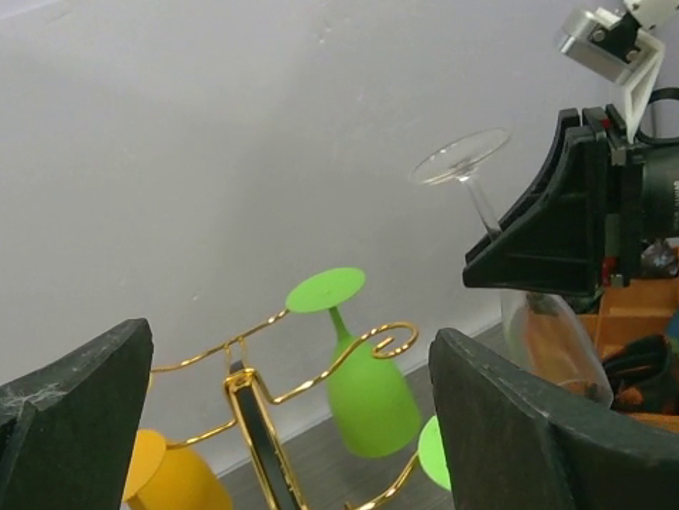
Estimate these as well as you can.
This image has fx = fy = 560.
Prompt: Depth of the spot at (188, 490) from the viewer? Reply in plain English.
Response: Depth: 48.1 centimeters.

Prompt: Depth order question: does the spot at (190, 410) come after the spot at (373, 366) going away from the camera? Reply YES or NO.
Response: YES

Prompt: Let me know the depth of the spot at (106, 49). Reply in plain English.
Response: 56.6 centimeters.

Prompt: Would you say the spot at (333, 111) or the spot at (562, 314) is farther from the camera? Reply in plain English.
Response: Probably the spot at (333, 111).

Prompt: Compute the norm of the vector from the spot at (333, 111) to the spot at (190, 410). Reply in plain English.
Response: Around 41.8 centimeters.

